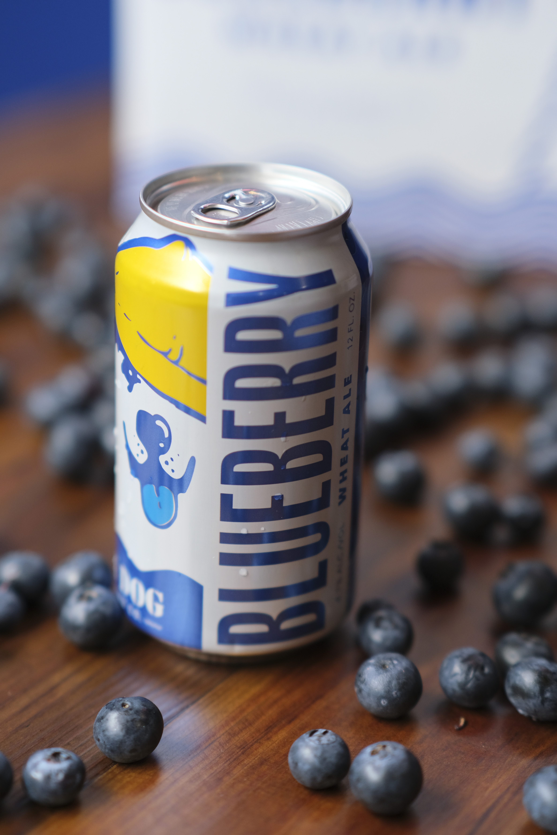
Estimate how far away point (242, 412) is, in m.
0.484
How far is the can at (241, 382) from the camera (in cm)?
51.7
